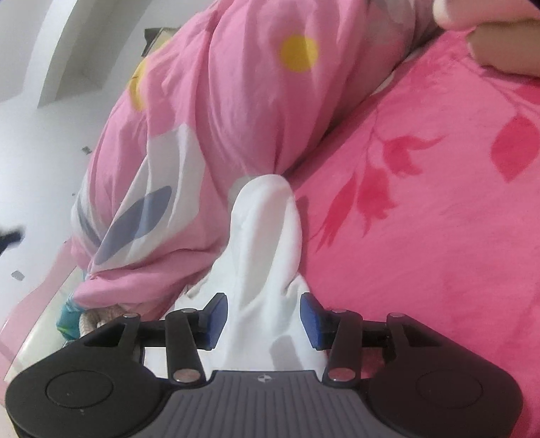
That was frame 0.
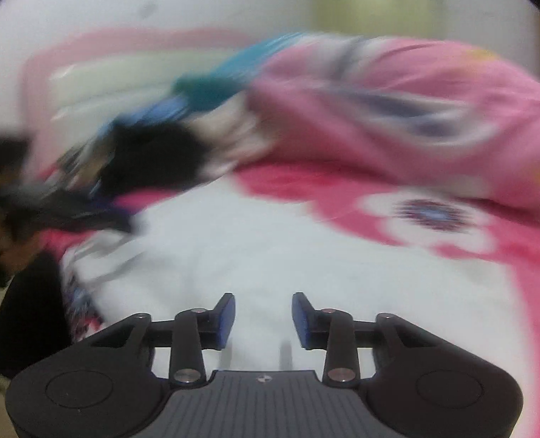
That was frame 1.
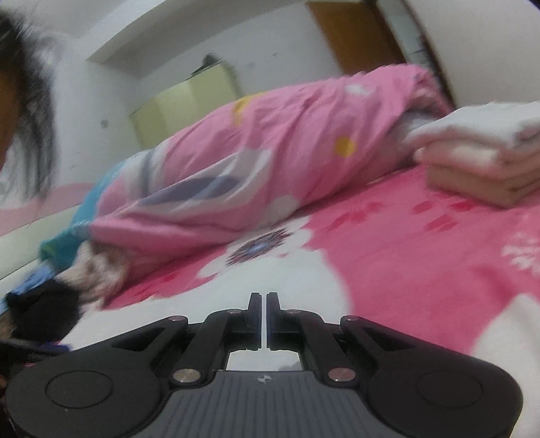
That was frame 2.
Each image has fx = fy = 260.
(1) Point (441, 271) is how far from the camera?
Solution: The depth is 212 mm.
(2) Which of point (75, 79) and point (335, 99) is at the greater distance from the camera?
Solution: The more distant is point (75, 79).
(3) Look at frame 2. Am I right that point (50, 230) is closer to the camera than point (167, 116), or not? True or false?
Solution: True.
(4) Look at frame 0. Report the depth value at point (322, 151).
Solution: Close to 349 mm.
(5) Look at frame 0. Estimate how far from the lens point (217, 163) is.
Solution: It's 345 mm away.
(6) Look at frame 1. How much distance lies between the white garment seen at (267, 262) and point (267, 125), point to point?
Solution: About 446 mm apart.
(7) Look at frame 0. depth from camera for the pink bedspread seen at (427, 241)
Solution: The pink bedspread seen at (427, 241) sits about 129 mm away.
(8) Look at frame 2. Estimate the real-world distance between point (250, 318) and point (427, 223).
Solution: About 329 mm, straight-line.
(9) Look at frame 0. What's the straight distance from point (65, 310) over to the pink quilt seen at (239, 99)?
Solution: approx 716 mm
